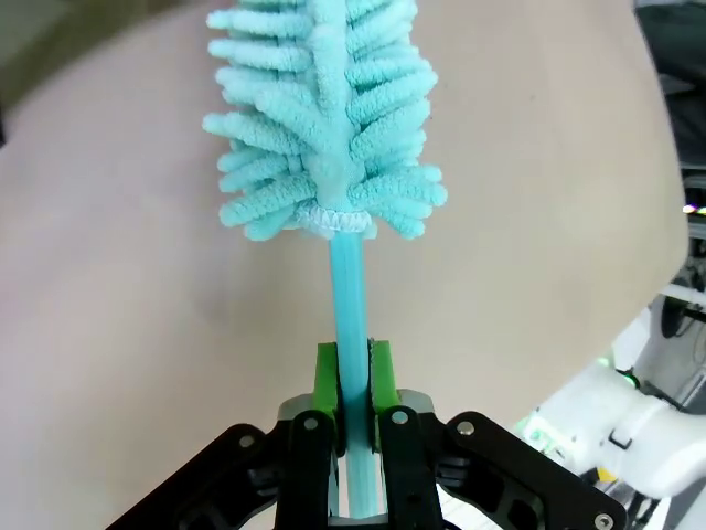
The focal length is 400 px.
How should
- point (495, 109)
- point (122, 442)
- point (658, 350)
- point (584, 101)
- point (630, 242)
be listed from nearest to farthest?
point (122, 442), point (495, 109), point (584, 101), point (630, 242), point (658, 350)

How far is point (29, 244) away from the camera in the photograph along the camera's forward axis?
0.187 m

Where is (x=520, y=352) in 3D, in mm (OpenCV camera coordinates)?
(139, 69, 314)

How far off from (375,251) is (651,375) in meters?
2.535

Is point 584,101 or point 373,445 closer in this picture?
point 373,445

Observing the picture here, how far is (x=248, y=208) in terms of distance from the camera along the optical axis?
0.103 m

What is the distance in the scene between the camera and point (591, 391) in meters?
0.451

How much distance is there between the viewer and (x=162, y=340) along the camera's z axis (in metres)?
0.225

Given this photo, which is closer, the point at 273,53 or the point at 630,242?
the point at 273,53

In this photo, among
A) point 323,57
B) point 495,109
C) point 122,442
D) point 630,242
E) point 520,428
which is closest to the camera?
point 323,57

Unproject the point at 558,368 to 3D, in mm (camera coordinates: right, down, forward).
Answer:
(191, 91, 335)

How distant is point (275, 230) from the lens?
0.365ft

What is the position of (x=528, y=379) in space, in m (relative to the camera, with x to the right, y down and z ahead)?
(0.154, 0.096, 0.324)

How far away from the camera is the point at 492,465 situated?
8.7 cm

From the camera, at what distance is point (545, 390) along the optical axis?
33.5cm

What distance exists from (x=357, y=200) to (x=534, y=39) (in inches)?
10.63

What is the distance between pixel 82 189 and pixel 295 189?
0.171 m

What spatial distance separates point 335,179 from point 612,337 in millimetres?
387

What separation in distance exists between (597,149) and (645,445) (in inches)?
13.41

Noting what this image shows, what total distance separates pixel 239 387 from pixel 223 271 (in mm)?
77

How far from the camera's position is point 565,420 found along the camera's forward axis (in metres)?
0.463

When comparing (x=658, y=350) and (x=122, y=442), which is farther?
(x=658, y=350)

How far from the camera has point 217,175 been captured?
0.218 meters
